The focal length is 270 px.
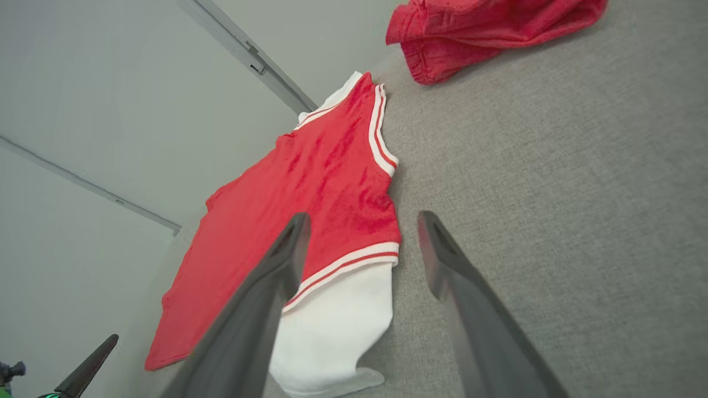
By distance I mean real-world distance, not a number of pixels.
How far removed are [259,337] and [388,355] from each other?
132 millimetres

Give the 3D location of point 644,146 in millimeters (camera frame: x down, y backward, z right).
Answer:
(-26, -128, 143)

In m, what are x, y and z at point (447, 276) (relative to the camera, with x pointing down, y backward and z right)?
(0.023, -0.080, 0.028)

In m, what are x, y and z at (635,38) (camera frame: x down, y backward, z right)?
(-0.096, -0.152, 0.169)

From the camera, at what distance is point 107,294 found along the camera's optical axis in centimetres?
107.8

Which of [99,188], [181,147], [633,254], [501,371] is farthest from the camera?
[99,188]

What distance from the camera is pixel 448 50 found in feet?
0.725

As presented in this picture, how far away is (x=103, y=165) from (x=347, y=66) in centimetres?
95.5

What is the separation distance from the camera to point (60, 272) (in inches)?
38.45

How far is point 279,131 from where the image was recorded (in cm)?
84.1

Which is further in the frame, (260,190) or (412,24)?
(260,190)

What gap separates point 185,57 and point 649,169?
2.841 feet

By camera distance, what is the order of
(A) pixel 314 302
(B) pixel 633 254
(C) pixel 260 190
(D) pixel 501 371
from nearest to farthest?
(D) pixel 501 371 → (B) pixel 633 254 → (A) pixel 314 302 → (C) pixel 260 190

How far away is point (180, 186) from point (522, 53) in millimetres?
1146

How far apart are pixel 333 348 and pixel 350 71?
2.196 ft

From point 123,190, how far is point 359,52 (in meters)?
1.065

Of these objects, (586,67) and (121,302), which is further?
(121,302)

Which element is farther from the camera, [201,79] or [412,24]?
[201,79]

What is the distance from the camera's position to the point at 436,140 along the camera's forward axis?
21.7 centimetres

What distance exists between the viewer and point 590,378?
0.364 ft

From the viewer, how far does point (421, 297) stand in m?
0.170

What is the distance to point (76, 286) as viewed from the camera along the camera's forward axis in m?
1.004

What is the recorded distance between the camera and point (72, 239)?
1.027 metres
